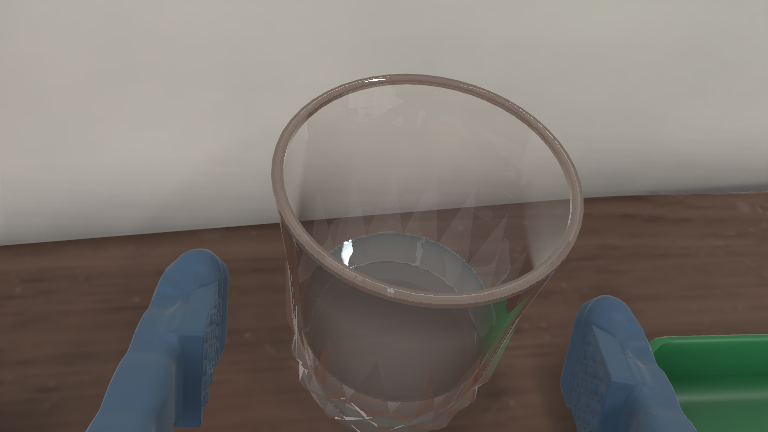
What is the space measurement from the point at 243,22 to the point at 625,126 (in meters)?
0.153

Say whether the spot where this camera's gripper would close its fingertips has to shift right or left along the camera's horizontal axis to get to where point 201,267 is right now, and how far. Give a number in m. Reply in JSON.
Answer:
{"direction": "left", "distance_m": 0.051}

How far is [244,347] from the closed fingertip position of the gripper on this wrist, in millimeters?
65

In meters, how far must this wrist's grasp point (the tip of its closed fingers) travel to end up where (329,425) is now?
0.047

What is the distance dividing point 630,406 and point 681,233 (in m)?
0.153

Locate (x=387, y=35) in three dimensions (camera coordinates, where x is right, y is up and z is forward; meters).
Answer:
(0.001, 0.056, 0.188)

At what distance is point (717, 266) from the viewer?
0.255 metres

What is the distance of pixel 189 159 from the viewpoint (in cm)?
21.1

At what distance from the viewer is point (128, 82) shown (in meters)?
0.183

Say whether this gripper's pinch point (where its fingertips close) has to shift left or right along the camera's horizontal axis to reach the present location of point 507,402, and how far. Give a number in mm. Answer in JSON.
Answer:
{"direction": "right", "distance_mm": 38}

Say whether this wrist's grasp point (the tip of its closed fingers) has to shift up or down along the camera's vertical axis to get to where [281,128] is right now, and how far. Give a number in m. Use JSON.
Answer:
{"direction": "up", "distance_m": 0.061}

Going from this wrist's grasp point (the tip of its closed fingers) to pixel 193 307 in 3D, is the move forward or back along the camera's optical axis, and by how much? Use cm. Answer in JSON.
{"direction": "back", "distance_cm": 3.1}

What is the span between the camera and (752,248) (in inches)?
10.38

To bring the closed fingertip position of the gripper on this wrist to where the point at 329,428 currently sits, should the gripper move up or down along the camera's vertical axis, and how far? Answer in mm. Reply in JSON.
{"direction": "down", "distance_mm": 37}

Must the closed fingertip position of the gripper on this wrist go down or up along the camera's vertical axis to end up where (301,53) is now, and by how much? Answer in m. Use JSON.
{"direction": "up", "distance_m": 0.081}

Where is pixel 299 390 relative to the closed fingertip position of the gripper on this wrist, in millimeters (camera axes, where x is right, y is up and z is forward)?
(-32, -27, 28)

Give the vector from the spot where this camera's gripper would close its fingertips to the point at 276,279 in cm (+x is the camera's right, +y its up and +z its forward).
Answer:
(-4.5, 0.7, 5.5)

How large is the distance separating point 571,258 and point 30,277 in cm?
20.6

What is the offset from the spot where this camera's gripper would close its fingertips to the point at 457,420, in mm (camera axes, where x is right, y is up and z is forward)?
(20, -36, 27)

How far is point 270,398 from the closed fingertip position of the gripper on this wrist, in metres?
0.056
